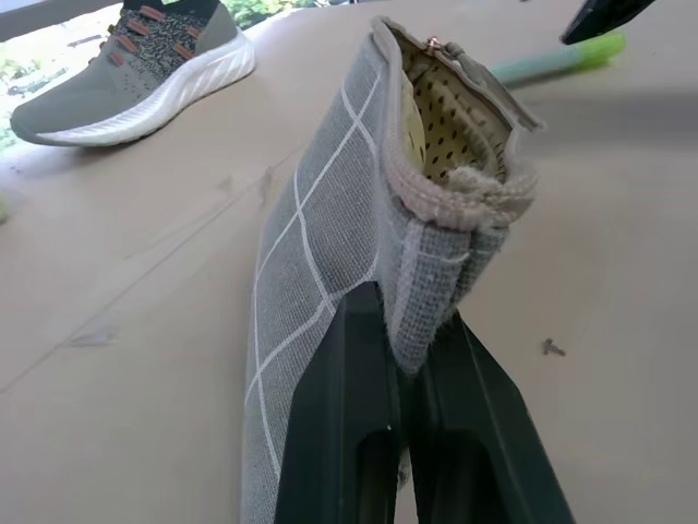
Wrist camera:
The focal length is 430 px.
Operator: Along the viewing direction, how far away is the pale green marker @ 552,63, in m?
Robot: 0.269
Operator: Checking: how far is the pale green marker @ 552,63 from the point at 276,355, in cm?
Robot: 26.2
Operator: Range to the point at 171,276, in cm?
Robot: 21.9
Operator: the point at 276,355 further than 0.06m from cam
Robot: Yes
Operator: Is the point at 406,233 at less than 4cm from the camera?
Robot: No
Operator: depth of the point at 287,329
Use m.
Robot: 0.120
